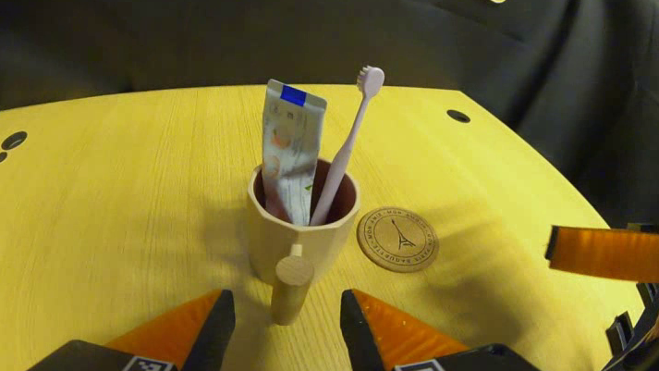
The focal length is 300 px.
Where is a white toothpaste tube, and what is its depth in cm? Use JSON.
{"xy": [292, 112], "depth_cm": 16.7}
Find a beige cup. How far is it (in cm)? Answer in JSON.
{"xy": [272, 234], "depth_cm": 17.7}
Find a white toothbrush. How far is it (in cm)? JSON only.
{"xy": [371, 77], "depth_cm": 17.5}
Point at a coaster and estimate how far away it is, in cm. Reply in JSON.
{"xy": [395, 234], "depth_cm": 28.9}
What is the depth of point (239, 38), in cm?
41.6
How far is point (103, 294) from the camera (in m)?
0.19
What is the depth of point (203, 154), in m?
0.36
